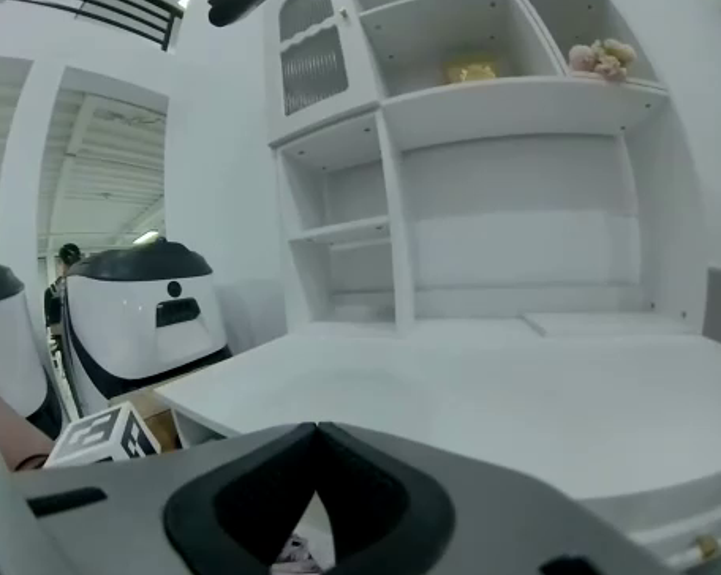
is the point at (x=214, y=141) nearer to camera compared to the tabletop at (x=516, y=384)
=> No.
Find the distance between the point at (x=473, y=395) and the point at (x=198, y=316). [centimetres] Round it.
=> 82 centimetres.
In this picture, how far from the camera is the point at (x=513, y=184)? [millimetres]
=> 597 millimetres.
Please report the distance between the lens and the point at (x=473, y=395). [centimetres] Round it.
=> 26 centimetres.
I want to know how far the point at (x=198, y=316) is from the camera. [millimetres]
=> 697 millimetres.
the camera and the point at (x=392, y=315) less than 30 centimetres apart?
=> No.
